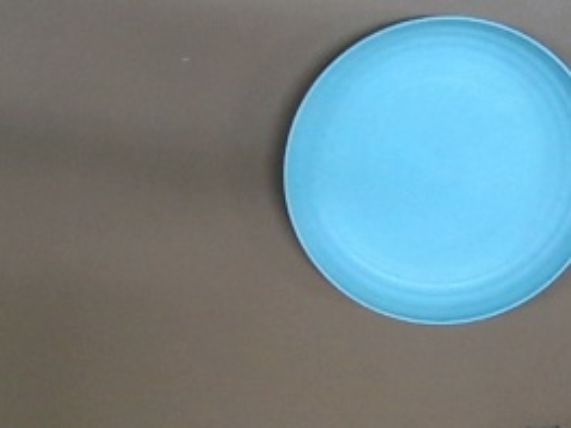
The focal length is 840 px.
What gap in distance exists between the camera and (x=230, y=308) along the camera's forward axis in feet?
1.91

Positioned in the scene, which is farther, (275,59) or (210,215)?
(210,215)

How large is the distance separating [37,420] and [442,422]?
287mm

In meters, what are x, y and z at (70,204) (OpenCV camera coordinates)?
(-0.142, -0.008, 0.567)

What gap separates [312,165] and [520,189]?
0.445 ft

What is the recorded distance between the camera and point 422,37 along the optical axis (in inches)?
20.01

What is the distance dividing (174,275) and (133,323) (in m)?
0.05

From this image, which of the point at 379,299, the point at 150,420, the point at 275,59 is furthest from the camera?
the point at 150,420

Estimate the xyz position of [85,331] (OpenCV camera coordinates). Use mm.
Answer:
(-137, 80, 596)

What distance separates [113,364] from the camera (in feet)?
1.98

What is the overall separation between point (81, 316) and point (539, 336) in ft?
1.03

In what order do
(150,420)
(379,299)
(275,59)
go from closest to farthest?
(275,59), (379,299), (150,420)

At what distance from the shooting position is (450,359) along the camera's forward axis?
584mm

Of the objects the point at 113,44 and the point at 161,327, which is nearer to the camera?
the point at 113,44

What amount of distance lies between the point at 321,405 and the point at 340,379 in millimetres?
24

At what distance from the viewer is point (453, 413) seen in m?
0.60

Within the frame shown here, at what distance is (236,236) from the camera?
0.57 m

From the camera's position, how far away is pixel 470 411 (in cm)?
59.6

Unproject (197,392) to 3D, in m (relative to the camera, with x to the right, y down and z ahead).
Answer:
(-0.060, 0.124, 0.604)

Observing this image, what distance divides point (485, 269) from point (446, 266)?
0.085 ft

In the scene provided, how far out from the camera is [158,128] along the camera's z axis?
0.55 m

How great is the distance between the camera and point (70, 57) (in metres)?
0.54

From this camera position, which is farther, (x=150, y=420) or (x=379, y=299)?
(x=150, y=420)
